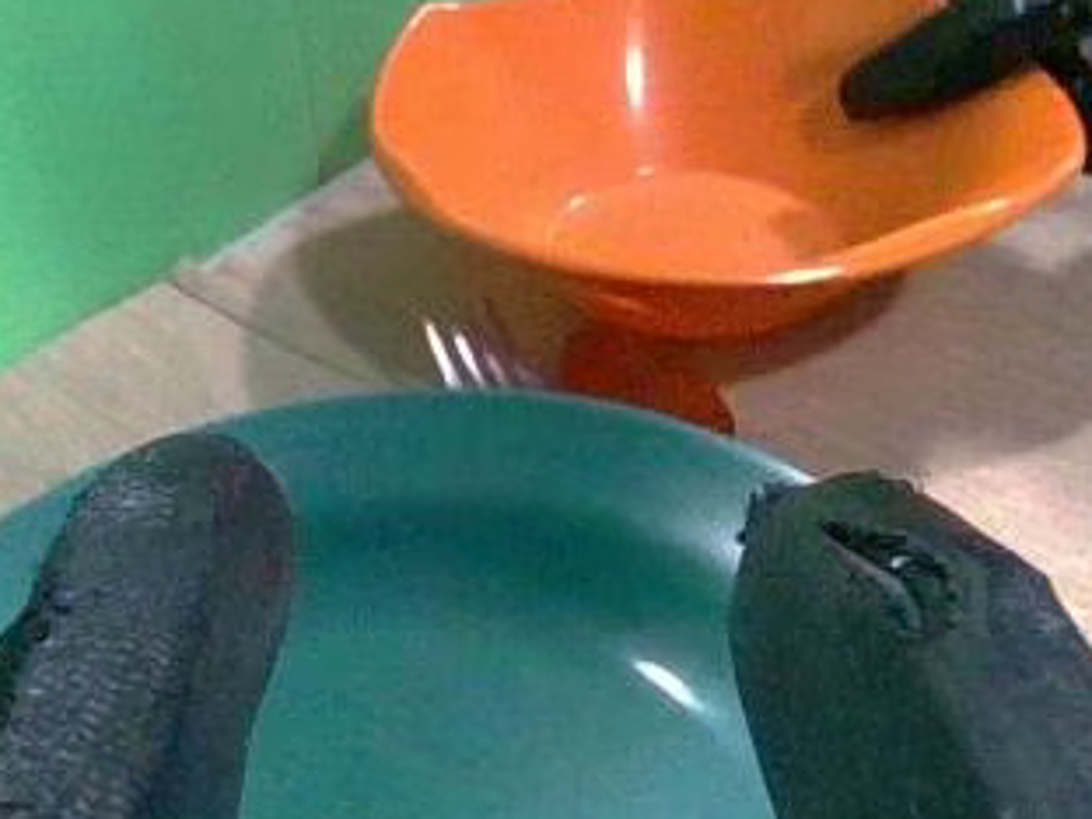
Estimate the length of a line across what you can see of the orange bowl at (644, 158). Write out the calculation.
Physical size ≈ 18.2 cm
Endpoints: (400, 188), (1070, 107)
Size in the image = √((1070 - 400)² + (188 - 107)²) = 675 px
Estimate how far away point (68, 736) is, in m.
0.065
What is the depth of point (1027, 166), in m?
0.367
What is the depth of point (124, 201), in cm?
42.9
